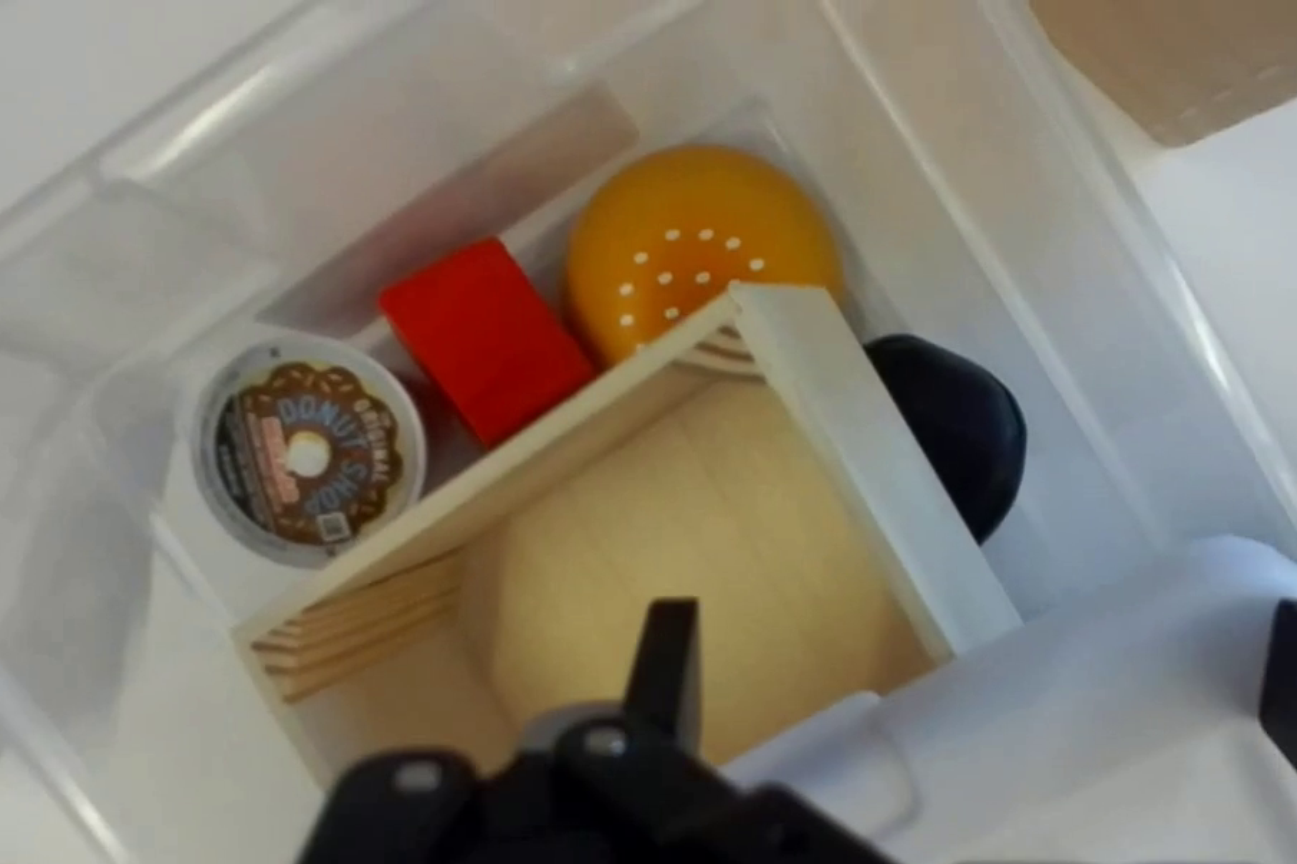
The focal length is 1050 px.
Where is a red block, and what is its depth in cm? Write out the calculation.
Location: (490, 346)
Endpoints: (432, 377), (540, 296)
Apparent size = √((540 - 432)² + (377 - 296)²) = 135 px
True size ≈ 3.0 cm
Distance from the camera = focal length × true size / apparent size = 1050 × 3.0 / 135 = 23.3 cm
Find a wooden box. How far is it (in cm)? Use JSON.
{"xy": [720, 489], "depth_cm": 24.2}
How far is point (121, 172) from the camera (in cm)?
15.7
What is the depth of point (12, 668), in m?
0.173
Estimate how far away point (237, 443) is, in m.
0.221
